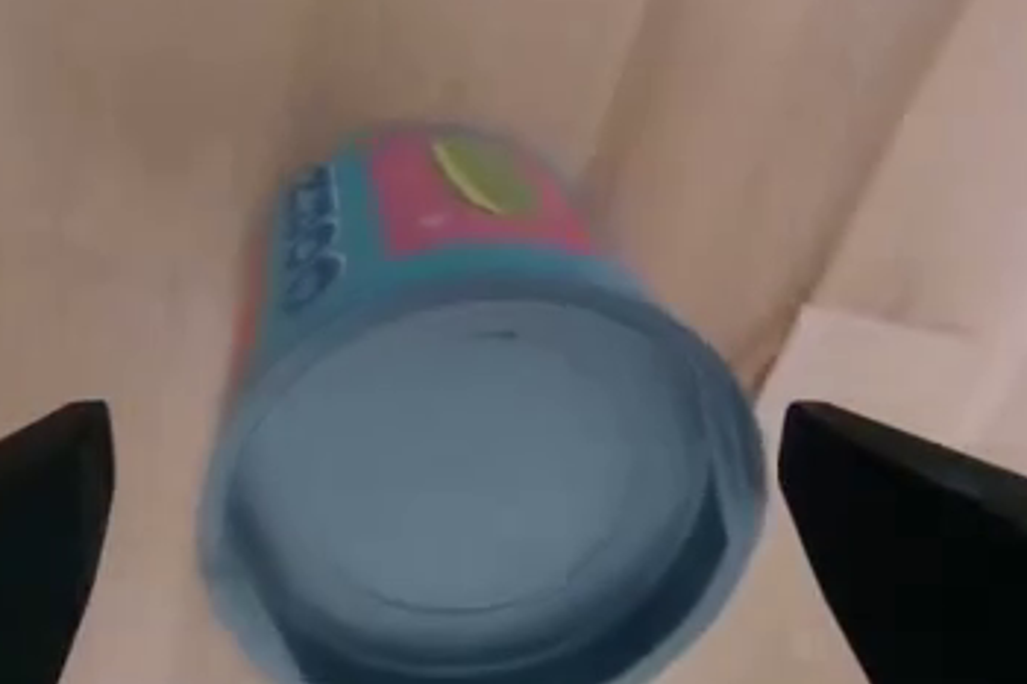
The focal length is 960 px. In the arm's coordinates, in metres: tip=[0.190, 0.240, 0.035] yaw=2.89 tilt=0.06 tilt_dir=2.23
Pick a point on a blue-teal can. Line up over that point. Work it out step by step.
Blue-teal can: at (473, 421)
Going straight down, the gripper lands at: (467, 436)
Offset right in the image ≈ 0.000 m
Offset up in the image ≈ 0.003 m
Image right, in the arm's axes = (cos(yaw), sin(yaw)) = (cos(2.89), sin(2.89)) = (-0.969, 0.249)
Image up, in the arm's axes = (-sin(yaw), cos(yaw)) = (-0.249, -0.969)
Move = offset right × image right + offset up × image up = 0.000 × (-0.969, 0.249) + 0.003 × (-0.249, -0.969) = (-0.001, -0.003) m
Target = tip + move = (0.190, 0.240) + (-0.001, -0.003) = (0.189, 0.237) m
Length of the move = √((-0.001)² + (-0.003)²) = 0.003 m
Lined up already (within 0.02 m)? 0.003 < 0.02, so yes
